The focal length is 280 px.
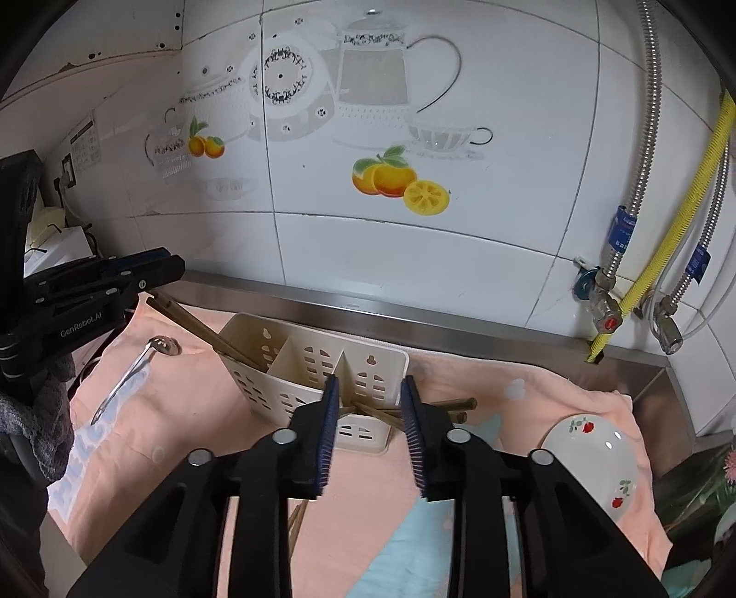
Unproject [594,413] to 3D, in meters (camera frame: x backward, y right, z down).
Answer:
(-0.303, 0.340, 0.151)

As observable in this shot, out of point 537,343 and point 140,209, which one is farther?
point 140,209

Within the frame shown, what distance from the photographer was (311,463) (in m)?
0.072

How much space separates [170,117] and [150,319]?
1.315 ft

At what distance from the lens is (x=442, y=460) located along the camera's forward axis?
0.246ft

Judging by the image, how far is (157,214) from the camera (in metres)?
0.353

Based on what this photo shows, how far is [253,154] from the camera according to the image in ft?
0.869

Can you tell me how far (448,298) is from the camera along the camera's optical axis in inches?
13.10

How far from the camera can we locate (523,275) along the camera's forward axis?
0.934 feet

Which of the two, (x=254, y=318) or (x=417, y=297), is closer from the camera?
(x=254, y=318)

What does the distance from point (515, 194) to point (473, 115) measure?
0.285 ft

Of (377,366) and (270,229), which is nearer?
(377,366)

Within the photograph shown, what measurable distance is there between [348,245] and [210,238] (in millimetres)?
216

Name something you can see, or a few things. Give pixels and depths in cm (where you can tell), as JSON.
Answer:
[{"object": "steel ledge", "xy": [414, 317], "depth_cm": 34.3}, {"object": "metal spoon", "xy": [164, 346], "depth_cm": 39.8}, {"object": "cream plastic caddy", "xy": [275, 391], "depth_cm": 26.0}, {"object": "white flowered plate", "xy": [593, 455]}, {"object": "cloth", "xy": [183, 414], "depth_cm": 33.6}]

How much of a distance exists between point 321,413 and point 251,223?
30.9 cm

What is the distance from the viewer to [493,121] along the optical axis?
19.2 centimetres

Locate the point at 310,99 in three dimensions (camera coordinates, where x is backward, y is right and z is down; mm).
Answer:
(-214, -55, -208)

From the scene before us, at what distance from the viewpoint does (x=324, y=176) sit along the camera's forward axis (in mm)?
270
